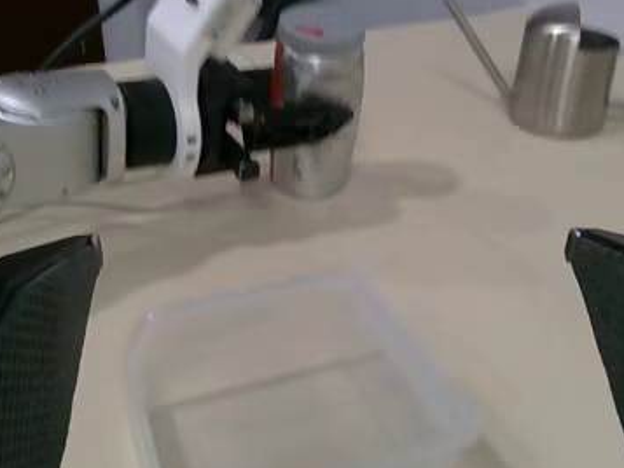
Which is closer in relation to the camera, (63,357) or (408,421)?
(63,357)

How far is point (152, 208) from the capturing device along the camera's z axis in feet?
1.411

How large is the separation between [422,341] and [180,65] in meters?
0.178

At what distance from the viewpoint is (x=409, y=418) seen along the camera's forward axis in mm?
286

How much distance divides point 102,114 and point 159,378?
12.9cm

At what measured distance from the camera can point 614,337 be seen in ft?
0.306

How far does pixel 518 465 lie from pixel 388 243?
0.532ft

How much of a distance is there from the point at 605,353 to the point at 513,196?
378 millimetres

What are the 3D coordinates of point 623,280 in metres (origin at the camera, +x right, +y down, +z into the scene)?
(0.040, 0.006, 0.091)

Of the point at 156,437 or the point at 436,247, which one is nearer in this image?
the point at 156,437

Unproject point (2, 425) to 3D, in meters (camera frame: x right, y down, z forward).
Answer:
(-0.031, 0.019, 0.068)

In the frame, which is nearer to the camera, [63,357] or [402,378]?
[63,357]

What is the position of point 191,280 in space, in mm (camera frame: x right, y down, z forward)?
(-64, 24, 366)

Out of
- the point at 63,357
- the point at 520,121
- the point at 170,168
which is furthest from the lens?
the point at 520,121

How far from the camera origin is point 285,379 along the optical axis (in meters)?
0.301

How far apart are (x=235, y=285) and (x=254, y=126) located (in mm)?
87

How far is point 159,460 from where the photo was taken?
263 millimetres

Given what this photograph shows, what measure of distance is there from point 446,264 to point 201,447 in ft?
0.588

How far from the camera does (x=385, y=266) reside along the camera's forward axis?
384 millimetres

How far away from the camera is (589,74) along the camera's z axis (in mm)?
528

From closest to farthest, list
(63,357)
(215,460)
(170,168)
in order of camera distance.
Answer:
1. (63,357)
2. (215,460)
3. (170,168)

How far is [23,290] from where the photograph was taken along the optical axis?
0.074m

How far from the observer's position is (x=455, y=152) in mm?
517
